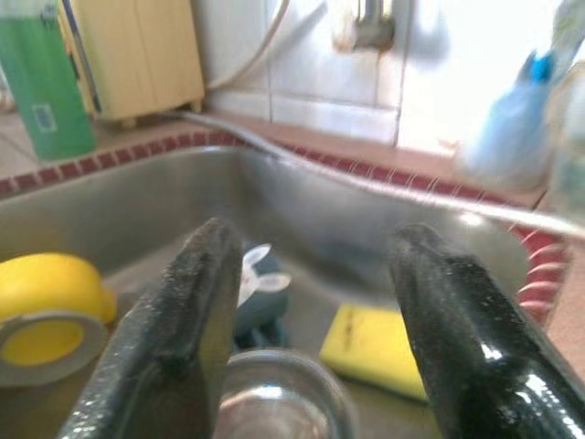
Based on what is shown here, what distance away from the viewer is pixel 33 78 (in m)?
0.359

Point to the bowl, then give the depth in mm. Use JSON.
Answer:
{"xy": [282, 398], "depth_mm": 315}

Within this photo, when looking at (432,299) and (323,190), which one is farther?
(323,190)

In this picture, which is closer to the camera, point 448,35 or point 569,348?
point 569,348

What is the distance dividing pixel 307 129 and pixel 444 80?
0.574ft

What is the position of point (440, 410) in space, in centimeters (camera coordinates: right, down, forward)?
(2.7, 3.7, 6.8)

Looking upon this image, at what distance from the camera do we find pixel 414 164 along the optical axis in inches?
13.59

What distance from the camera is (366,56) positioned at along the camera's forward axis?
386 millimetres

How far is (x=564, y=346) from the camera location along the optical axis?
15.0 centimetres

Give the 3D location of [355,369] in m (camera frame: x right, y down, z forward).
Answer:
(0.052, 0.130, 0.308)

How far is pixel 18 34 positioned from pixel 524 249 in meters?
0.454

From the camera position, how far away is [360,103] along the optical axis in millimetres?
411

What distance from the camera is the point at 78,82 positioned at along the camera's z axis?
40.8cm

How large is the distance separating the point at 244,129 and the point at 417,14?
21.8 cm

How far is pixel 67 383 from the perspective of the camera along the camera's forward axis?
0.328 m

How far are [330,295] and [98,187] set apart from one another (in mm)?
277

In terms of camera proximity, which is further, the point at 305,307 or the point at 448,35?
the point at 305,307

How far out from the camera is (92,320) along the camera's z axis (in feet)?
1.096
